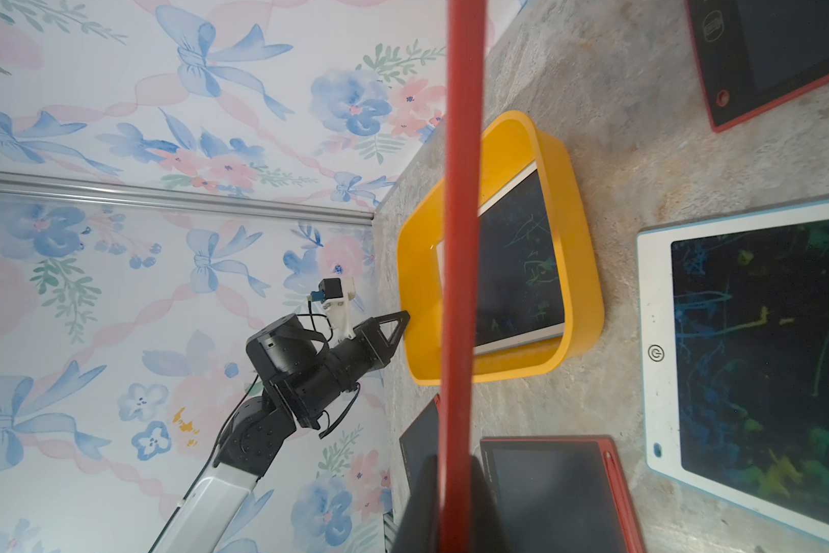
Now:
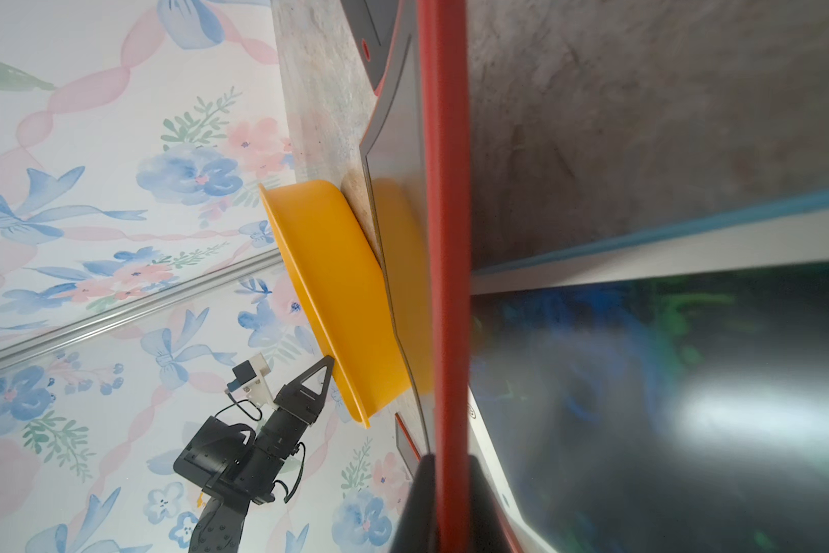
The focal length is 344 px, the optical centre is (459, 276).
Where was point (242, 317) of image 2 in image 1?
[288, 255]
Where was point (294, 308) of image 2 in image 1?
[337, 269]
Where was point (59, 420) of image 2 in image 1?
[76, 271]
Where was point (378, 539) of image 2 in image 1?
[334, 538]
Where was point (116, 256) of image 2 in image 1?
[232, 141]
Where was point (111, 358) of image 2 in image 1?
[154, 236]
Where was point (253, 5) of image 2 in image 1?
out of view
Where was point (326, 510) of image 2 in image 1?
[295, 483]
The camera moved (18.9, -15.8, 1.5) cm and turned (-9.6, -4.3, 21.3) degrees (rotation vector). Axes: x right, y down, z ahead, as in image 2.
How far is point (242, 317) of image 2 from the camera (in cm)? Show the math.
In image 1: (288, 255)
Lens distortion: small
Corrected for the turn = (288, 255) rotated by (9.6, 4.3, -21.3) degrees = (311, 257)
Shift in x = 311 - 242 = 69 px
Pixels from centre = 311 - 459 = -148 px
Depth = (focal length * move right - pixels from centre * move ahead) / shift = (344 * 18.9 - (-148) * 1.5) / 69 = (6501.6 - (-222)) / 69 = 6723.6 / 69 = 97.4 cm
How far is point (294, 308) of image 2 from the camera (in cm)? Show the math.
In image 1: (337, 269)
Lens distortion: small
Corrected for the turn = (337, 269) rotated by (9.6, 4.3, -21.3) degrees = (359, 253)
Shift in x = 359 - 294 = 65 px
Pixels from centre = 359 - 459 = -100 px
Depth = (focal length * move right - pixels from centre * move ahead) / shift = (344 * 18.9 - (-100) * 1.5) / 65 = (6501.6 - (-150)) / 65 = 6651.6 / 65 = 102.3 cm
